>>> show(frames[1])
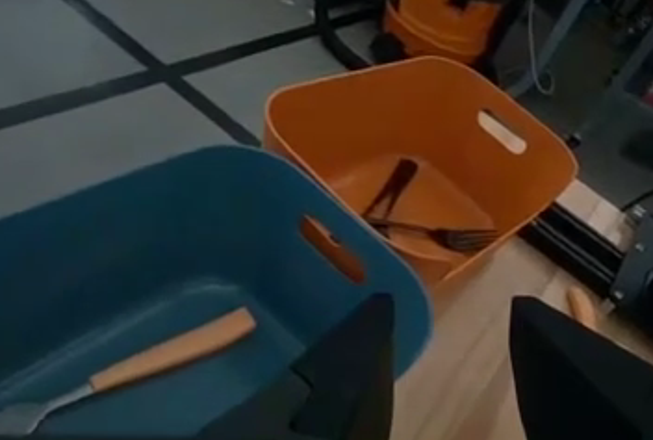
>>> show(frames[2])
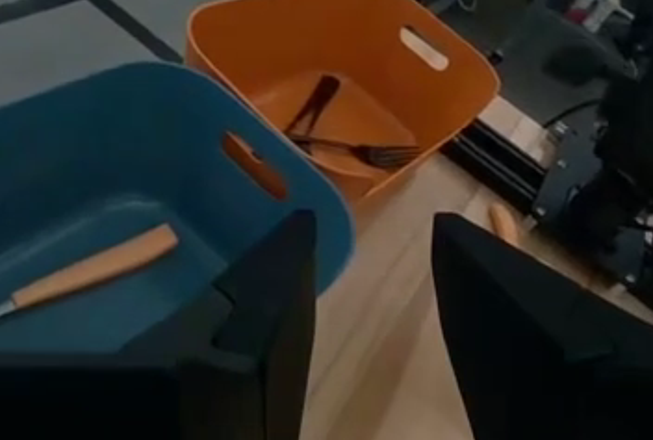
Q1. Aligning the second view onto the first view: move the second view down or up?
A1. down

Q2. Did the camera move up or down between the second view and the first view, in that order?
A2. up

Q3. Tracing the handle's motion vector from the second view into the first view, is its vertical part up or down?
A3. down

